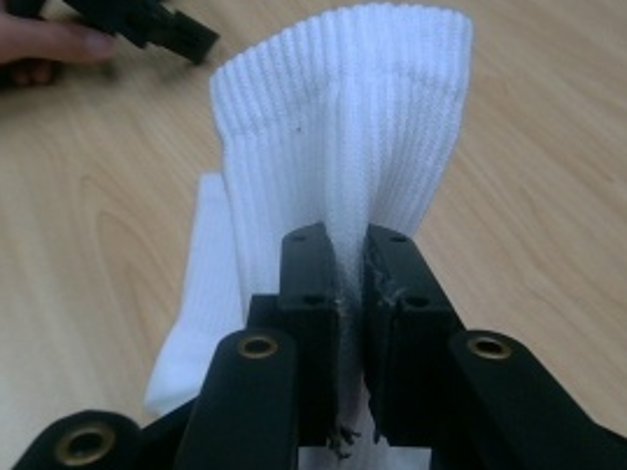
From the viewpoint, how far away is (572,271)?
28.6 cm

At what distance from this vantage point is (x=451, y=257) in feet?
0.925

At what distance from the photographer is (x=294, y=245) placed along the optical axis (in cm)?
10.0

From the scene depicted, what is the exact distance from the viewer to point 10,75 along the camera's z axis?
1.038ft

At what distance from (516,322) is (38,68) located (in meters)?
0.317

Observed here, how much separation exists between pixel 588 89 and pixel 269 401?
0.396 m

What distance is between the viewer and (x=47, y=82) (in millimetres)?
320

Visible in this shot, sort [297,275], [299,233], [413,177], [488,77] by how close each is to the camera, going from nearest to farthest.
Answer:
[297,275] < [299,233] < [413,177] < [488,77]

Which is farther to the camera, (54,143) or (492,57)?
(492,57)

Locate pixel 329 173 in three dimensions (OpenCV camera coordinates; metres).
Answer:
(0.004, -0.014, 0.114)

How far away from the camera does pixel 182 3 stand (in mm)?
380

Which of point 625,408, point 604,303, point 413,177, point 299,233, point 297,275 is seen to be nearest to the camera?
point 297,275

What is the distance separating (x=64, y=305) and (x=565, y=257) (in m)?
0.269

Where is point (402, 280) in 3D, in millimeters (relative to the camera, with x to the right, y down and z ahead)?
(14, 7, 84)

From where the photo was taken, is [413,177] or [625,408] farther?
[625,408]

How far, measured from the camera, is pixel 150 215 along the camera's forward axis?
275 millimetres

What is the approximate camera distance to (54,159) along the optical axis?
0.946ft

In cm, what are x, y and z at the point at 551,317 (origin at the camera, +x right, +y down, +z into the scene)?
(12.4, 4.3, 26.8)

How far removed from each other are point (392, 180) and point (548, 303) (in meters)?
0.188

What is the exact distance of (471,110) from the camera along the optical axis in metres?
0.349

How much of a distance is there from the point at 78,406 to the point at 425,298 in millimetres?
195

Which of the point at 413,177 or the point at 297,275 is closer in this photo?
the point at 297,275

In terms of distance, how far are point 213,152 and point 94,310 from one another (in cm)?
11.6
